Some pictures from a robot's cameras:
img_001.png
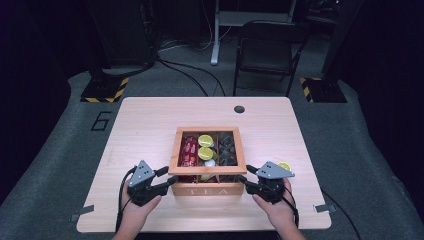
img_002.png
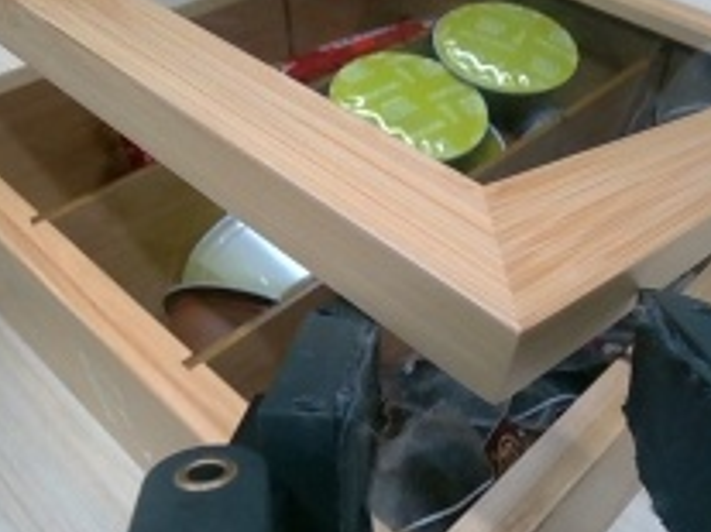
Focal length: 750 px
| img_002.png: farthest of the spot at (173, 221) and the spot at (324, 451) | the spot at (173, 221) |
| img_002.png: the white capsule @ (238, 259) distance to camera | 0.23 m |
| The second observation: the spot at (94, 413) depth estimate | 0.24 m |
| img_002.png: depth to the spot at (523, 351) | 0.08 m |
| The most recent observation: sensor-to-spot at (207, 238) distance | 0.23 m |
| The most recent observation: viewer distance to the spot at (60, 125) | 0.27 m |
